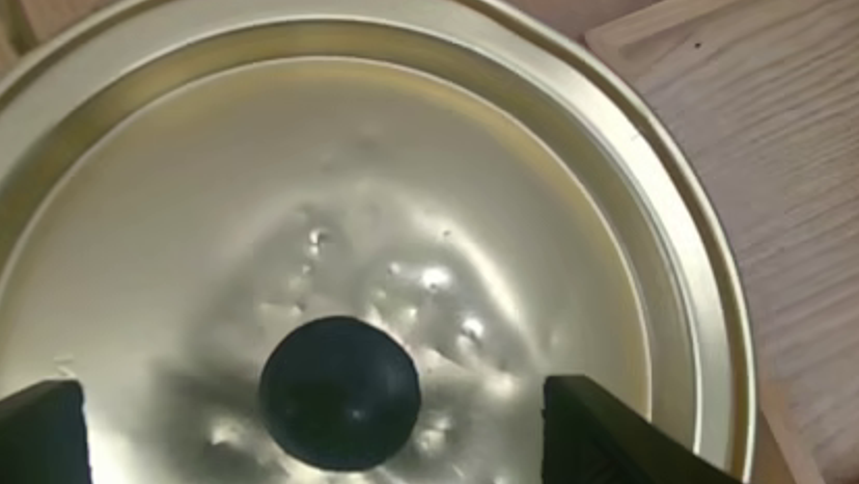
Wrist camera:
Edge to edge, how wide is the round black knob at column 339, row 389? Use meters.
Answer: Roughly 0.029m
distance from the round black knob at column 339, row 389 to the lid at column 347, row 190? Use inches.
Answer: Roughly 1.7in
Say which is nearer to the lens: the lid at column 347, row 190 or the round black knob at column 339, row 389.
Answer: The round black knob
